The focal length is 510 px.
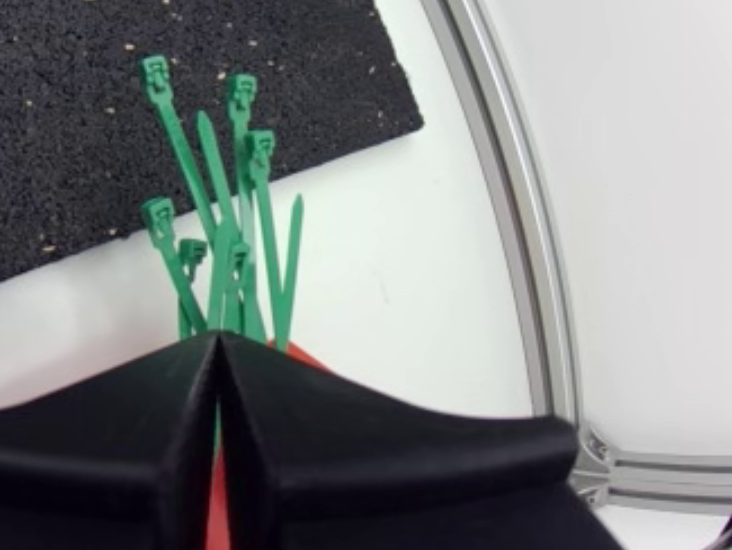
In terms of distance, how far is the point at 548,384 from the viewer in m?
0.466

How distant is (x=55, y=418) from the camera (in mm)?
46

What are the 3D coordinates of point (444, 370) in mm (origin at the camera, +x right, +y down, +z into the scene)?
(60, 70, 369)

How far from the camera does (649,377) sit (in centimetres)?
42.4

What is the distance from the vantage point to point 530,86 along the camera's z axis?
0.402 m

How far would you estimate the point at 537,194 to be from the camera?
0.411 metres

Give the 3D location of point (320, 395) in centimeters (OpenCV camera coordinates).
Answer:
(-0.5, 1.6, 6.7)

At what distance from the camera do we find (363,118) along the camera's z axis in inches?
11.75

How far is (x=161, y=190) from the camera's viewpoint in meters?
0.208

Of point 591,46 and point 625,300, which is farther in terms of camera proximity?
point 625,300

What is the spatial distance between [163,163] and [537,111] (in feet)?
1.063

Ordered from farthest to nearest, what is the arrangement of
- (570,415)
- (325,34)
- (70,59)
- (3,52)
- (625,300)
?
(570,415) > (625,300) > (325,34) > (70,59) > (3,52)

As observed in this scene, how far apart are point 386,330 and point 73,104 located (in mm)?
224

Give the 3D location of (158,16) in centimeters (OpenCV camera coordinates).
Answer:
(-9.4, -12.3, 20.7)

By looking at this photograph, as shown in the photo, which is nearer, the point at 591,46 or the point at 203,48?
the point at 203,48

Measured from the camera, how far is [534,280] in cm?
43.8

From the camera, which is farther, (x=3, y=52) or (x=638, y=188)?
(x=638, y=188)

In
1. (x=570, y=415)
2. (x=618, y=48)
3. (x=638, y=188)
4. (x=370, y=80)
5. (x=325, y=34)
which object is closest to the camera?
(x=325, y=34)

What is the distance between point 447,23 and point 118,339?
1.120 feet

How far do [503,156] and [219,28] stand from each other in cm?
25.9

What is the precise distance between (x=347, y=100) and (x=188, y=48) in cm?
10.4

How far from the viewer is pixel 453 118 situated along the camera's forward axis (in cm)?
39.5

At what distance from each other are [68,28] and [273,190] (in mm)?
133
